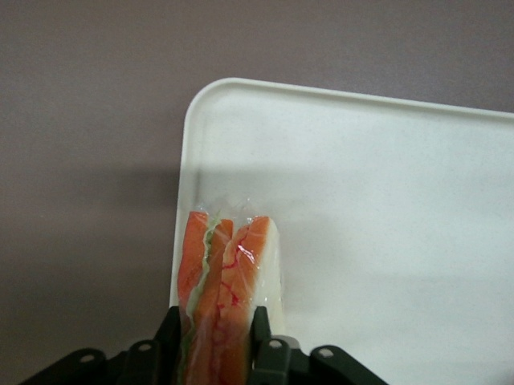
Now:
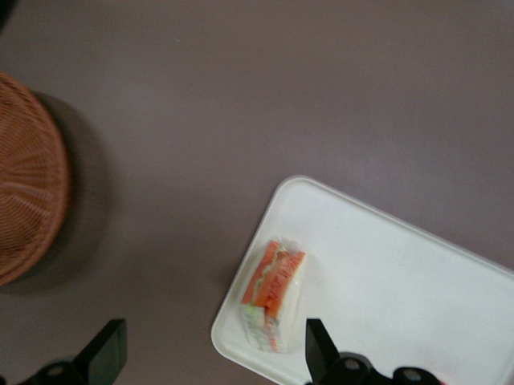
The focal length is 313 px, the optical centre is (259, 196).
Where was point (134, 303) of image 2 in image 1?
[37, 372]
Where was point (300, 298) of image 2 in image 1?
[289, 292]
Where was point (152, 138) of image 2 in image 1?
out of view
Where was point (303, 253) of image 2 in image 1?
[264, 219]
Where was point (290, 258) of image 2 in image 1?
[241, 235]
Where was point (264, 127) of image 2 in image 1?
[126, 9]
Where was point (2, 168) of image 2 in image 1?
out of view
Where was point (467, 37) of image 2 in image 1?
out of view
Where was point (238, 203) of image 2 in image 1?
[133, 165]
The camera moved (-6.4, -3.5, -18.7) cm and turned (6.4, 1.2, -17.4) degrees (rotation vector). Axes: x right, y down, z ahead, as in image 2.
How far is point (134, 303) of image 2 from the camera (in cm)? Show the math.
Same point in image 1: (37, 372)
Lens distortion: small
With the camera's turn undone = (37, 372) rotated by (-6.4, -1.2, 17.4) degrees = (-38, 340)
Disparity in x = -38 - 134 = -172 px
Pixels from centre = -38 - 259 = -297 px
Depth = (focal length · move right - pixels from centre · move ahead) / disparity = (313 · (-6.4) - (-297) · (-18.7)) / (-172) = (-2003.2 - 5553.9) / (-172) = -7557.1 / (-172) = 43.9 cm
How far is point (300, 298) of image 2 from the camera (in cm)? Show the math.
Same point in image 1: (289, 292)
Lens distortion: small
With the camera's turn undone = (289, 292) rotated by (-6.4, -1.2, 17.4) degrees = (247, 335)
Disparity in x = 247 - 300 = -53 px
Pixels from centre = 247 - 259 = -12 px
Depth = (focal length · move right - pixels from centre · move ahead) / disparity = (313 · (-6.4) - (-12) · (-18.7)) / (-53) = (-2003.2 - 224.4) / (-53) = -2227.6 / (-53) = 42.0 cm
